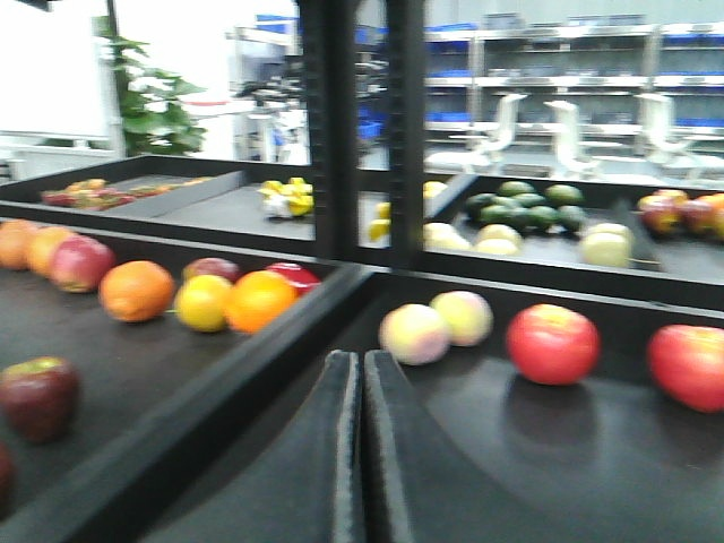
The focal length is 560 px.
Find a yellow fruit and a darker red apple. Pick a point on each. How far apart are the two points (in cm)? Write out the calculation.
Yellow fruit: at (205, 303), depth ≈ 77.7 cm
Darker red apple: at (37, 396), depth ≈ 54.4 cm
Gap across the image ≈ 11.7 cm
Depth gap = 77.7 - 54.4 = 23.3 cm
Distance = sqrt(gap across the image^2 + depth gap^2) = sqrt(11.7^2 + 23.3^2) = 26.1 cm
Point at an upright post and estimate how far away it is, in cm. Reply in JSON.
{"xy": [333, 125], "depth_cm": 86.4}
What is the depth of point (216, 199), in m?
1.640
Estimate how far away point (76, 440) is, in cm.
57.5
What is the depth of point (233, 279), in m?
0.906
